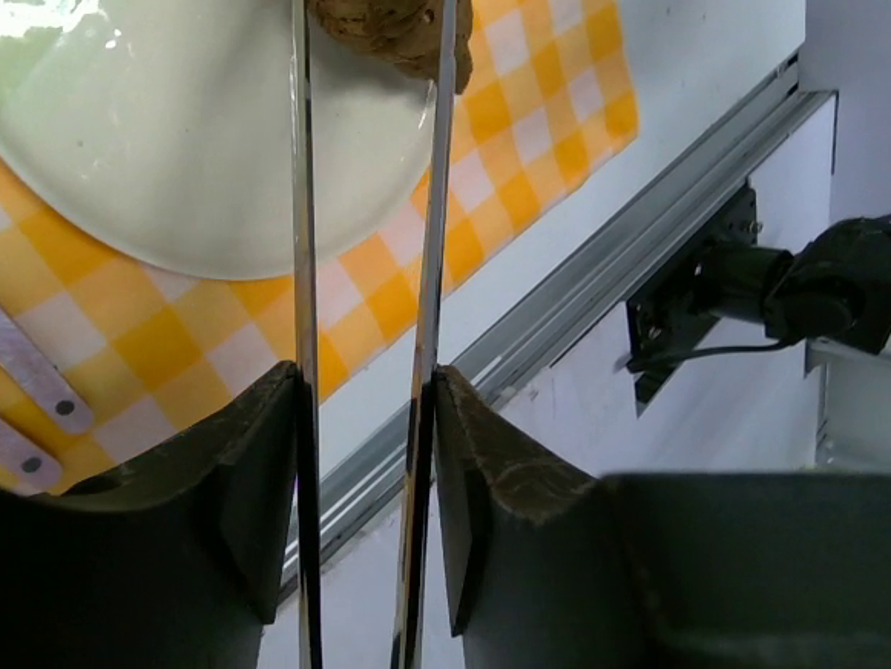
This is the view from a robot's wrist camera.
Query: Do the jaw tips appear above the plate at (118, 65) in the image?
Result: No.
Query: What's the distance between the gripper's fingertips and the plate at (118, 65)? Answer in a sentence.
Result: That's about 14.3 cm.
